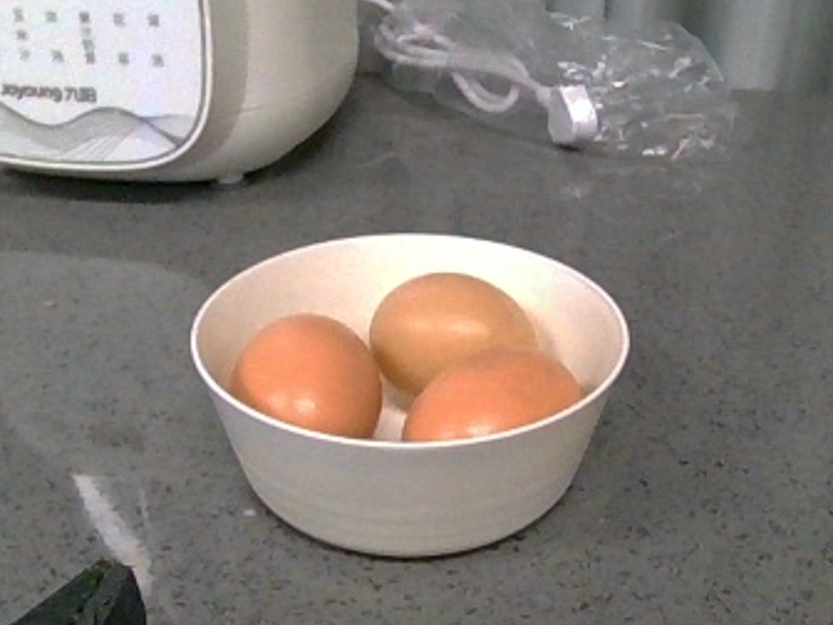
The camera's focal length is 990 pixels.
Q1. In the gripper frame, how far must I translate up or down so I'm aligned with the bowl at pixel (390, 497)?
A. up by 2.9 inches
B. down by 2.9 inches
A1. B

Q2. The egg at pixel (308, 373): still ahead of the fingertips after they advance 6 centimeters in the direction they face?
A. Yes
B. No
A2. A

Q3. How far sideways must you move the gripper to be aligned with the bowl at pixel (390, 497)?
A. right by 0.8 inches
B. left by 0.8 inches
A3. B

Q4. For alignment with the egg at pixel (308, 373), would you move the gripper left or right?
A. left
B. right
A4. A

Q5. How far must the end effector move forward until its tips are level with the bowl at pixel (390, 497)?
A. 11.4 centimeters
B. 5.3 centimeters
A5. A

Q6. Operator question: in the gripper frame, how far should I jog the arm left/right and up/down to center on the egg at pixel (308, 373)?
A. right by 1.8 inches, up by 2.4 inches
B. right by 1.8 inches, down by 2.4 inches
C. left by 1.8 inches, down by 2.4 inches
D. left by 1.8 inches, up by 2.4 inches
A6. C

